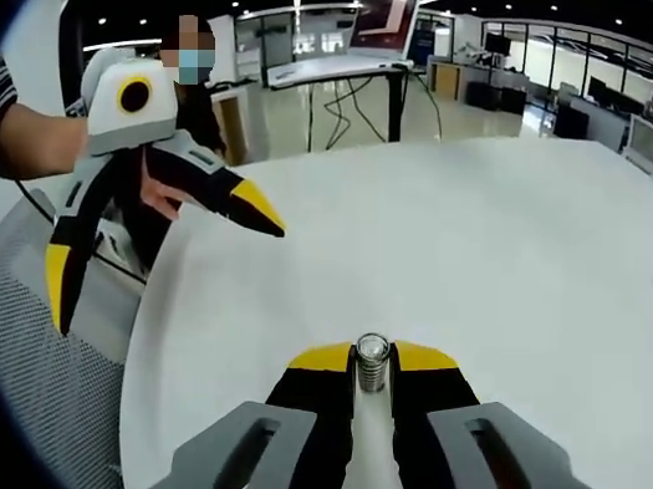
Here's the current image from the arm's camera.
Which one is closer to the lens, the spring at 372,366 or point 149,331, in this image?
The spring at 372,366.
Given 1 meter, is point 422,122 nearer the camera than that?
No.
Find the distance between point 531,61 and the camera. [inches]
About 110.9 inches.
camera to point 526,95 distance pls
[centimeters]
About 300.8 centimeters.
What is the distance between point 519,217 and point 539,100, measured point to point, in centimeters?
About 528.4 centimeters.
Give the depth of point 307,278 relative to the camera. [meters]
About 0.227 meters.
